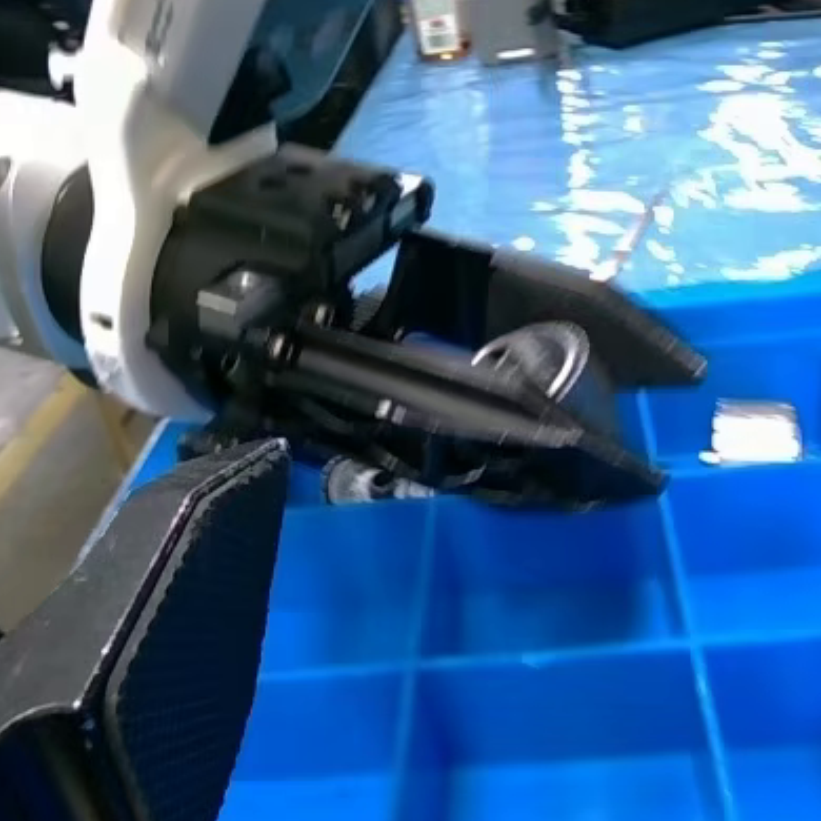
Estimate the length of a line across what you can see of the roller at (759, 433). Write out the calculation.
Real span ≈ 2.2 cm
Endpoints: (712, 433), (801, 433)
Span in pixels = 801 − 712 = 89 px
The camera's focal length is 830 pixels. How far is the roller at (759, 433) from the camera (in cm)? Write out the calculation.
Depth = focal length × real span / span in pixels = 830 × 2.2 / 89 = 20.5 cm
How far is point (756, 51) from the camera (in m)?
0.70
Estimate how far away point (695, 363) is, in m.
0.17
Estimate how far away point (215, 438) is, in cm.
16.8
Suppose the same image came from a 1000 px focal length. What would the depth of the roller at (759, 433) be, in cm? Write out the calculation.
Depth = focal length × real span / span in pixels = 1000 × 2.2 / 89 = 24.7 cm
